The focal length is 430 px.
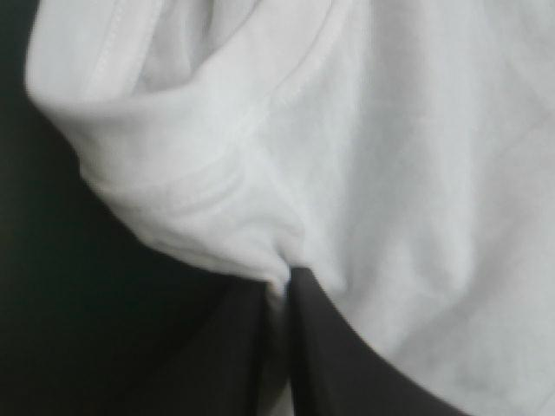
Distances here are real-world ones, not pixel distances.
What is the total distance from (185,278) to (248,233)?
0.068 ft

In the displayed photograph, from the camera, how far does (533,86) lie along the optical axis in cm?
14.4

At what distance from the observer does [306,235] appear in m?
0.123

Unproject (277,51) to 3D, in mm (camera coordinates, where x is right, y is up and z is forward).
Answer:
(1, 40, 126)

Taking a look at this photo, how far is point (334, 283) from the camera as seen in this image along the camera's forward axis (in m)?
0.123

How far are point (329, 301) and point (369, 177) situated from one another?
0.158ft

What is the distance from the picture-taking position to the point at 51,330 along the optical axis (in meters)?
0.106

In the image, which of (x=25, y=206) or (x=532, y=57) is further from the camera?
(x=532, y=57)

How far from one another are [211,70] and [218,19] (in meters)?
0.016

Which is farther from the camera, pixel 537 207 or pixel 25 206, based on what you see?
pixel 537 207

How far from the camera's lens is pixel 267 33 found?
12.4 cm

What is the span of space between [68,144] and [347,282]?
84 millimetres

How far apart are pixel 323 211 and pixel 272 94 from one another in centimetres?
3.8

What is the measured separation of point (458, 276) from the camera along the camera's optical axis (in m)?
0.130

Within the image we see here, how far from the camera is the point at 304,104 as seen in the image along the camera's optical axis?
128 mm

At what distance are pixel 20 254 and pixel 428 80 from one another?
0.123 metres

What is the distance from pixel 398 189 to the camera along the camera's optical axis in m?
0.131

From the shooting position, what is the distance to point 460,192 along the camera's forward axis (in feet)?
0.444

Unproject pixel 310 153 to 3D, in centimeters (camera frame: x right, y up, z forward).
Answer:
(1.1, 1.0, 12.8)

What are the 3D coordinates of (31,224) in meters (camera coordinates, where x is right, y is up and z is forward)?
(-0.059, -0.009, 0.105)
